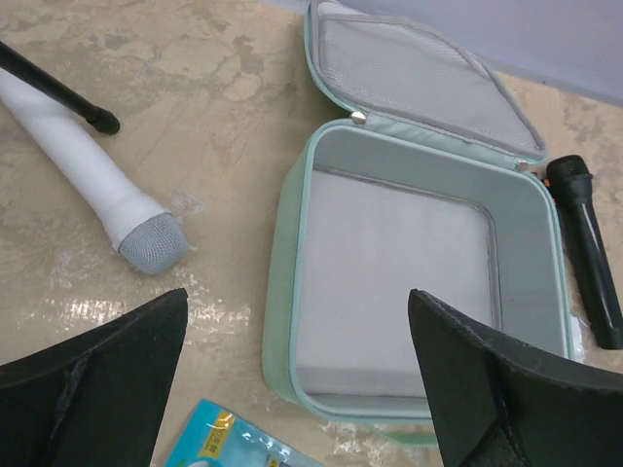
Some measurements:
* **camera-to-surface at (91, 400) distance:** 8.3 centimetres
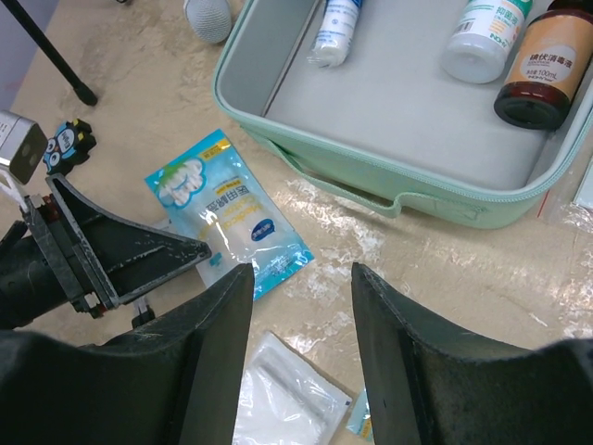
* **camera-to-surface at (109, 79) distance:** 46.3 centimetres
